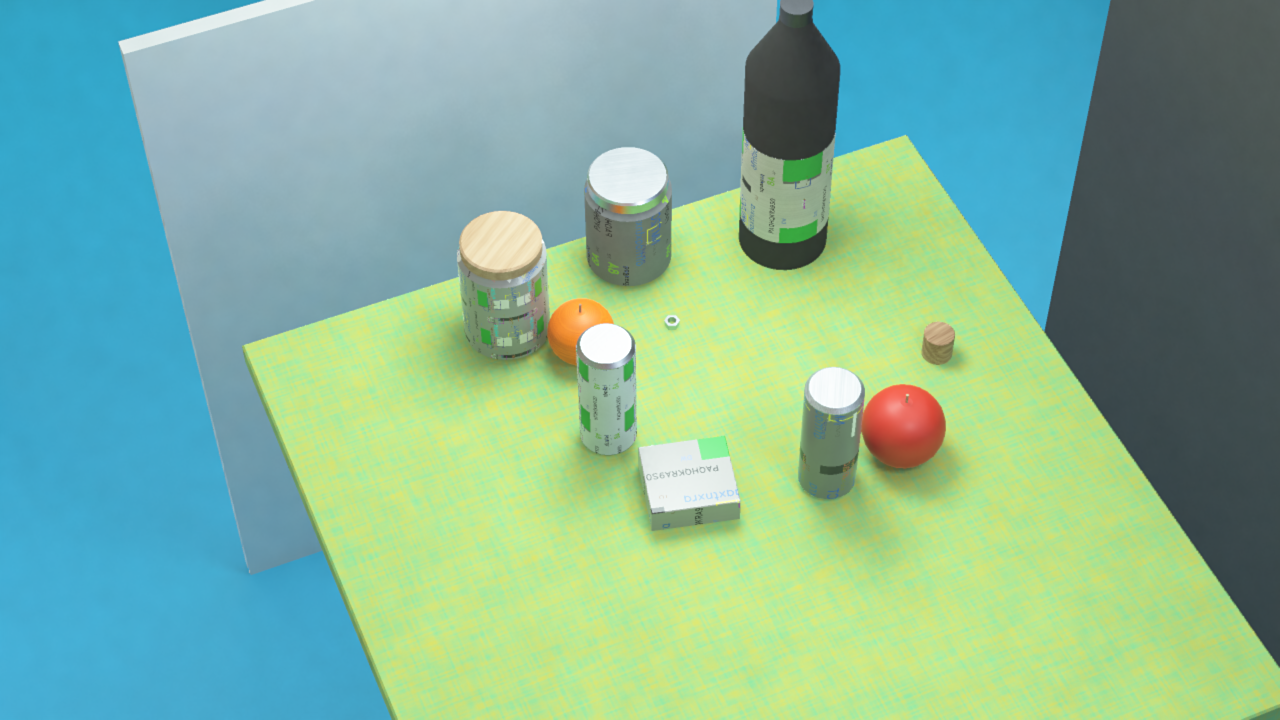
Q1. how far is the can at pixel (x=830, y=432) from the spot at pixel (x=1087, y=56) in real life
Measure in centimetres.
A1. ~183 cm

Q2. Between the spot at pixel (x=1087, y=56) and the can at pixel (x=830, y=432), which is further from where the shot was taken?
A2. the spot at pixel (x=1087, y=56)

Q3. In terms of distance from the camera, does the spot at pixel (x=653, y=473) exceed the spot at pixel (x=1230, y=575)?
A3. nope

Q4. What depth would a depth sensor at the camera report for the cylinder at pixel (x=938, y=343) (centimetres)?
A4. ~219 cm

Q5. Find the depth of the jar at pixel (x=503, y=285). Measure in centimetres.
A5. ~213 cm

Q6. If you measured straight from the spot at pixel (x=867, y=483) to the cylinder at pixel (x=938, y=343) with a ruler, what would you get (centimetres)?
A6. ~16 cm

